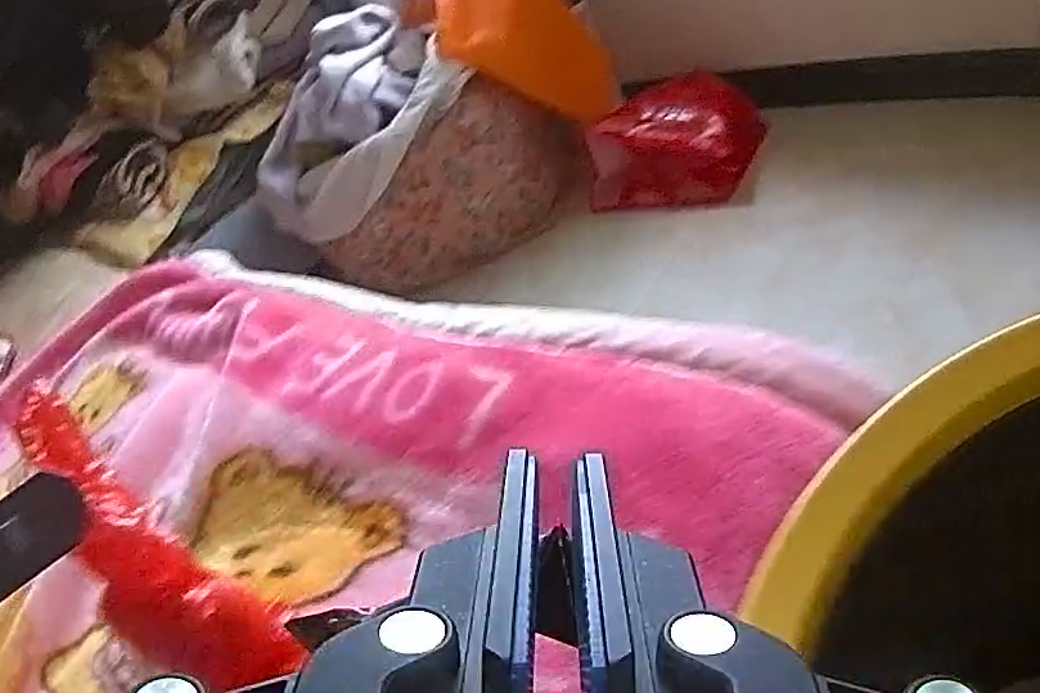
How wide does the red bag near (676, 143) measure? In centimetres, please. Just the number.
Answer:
34.9
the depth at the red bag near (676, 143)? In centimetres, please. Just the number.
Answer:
142.9
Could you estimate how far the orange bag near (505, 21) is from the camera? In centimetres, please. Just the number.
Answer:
143.8
